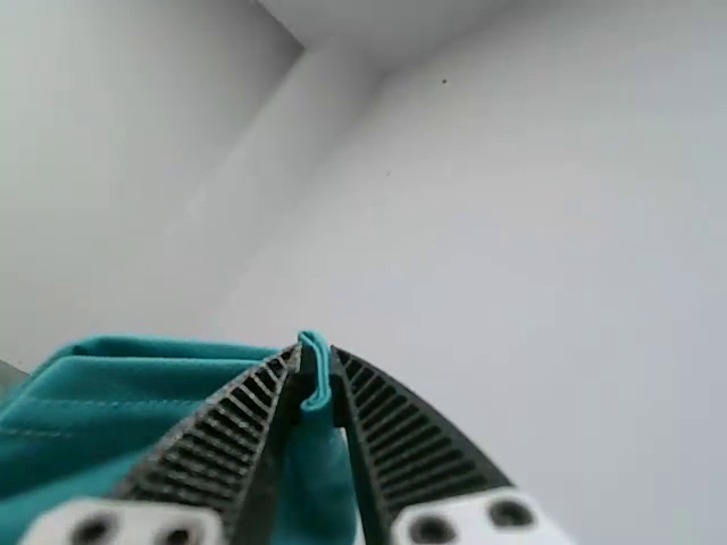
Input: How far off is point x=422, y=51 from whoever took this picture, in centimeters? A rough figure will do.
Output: 117 centimeters
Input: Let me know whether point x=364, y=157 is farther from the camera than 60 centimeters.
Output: yes
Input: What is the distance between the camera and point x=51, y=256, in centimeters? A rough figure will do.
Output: 120 centimeters
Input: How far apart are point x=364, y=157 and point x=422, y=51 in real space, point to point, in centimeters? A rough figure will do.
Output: 30 centimeters
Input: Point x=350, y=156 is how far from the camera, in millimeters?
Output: 1157 millimeters
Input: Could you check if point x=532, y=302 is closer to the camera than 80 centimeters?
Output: yes
